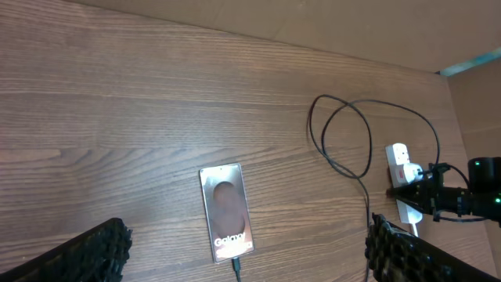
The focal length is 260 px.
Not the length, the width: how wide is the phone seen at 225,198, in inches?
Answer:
3.0 inches
